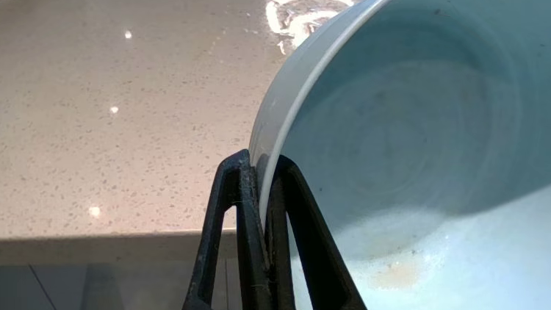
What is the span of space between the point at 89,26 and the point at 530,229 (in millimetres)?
498

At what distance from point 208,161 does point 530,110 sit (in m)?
0.258

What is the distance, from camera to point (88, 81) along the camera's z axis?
1.534 feet

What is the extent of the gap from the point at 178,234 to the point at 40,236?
0.102 metres

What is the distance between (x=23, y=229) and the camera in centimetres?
33.3

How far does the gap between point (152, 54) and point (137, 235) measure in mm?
237

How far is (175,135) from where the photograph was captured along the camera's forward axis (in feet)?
1.380

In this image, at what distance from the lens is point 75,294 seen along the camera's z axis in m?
0.970

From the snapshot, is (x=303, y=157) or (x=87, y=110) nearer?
(x=303, y=157)

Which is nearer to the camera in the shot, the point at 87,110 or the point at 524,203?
the point at 524,203

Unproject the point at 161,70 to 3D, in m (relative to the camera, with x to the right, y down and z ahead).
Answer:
(-0.118, -0.087, 0.489)

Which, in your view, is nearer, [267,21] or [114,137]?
[114,137]

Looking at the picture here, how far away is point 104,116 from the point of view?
1.414 feet

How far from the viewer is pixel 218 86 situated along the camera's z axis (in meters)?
0.477

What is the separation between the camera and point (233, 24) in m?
0.563

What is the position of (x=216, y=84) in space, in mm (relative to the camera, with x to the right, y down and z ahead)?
(-61, -69, 479)

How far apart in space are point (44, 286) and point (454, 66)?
824mm

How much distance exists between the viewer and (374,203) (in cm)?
20.3

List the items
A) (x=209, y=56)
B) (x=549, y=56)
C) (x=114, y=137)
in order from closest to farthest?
(x=549, y=56) < (x=114, y=137) < (x=209, y=56)

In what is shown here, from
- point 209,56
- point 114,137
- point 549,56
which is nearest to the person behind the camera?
point 549,56

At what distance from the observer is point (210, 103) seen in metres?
0.457

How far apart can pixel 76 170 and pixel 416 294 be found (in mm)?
292

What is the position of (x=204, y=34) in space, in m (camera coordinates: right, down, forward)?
(-0.082, -0.135, 0.543)
